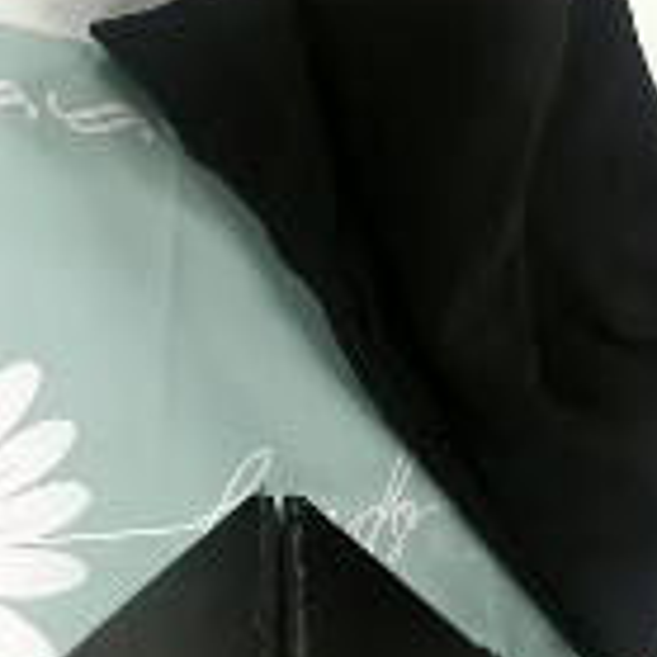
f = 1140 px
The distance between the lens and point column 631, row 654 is 44.3 cm.
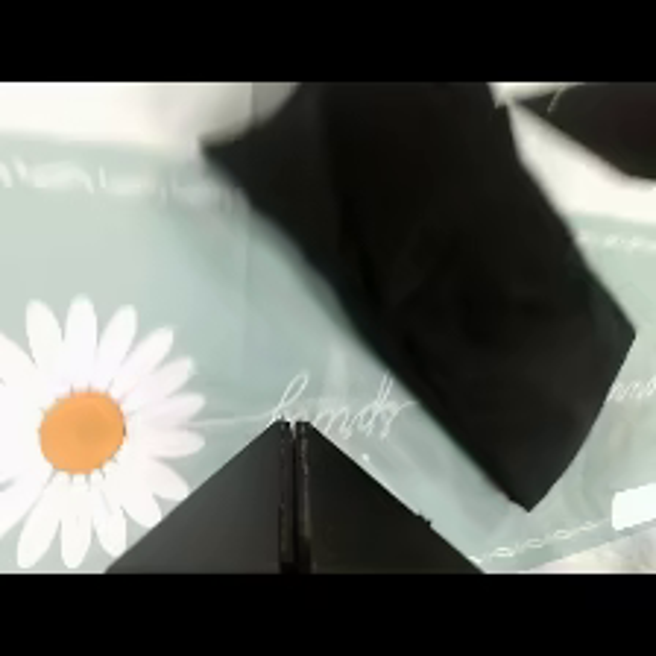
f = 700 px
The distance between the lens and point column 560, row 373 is 48.0 cm.
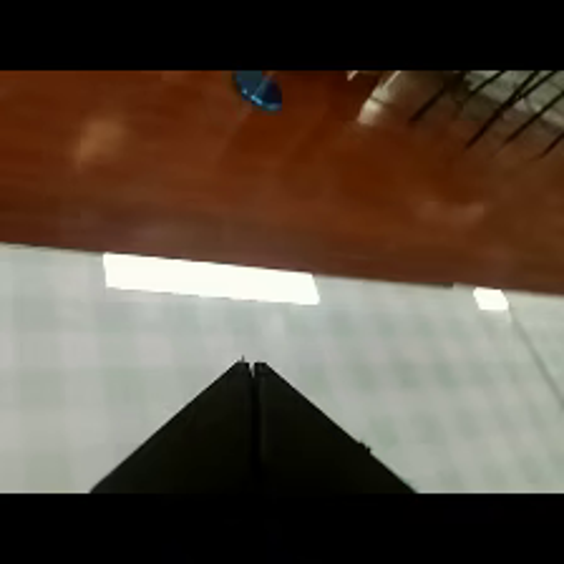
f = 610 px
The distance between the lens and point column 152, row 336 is 60.7 cm.
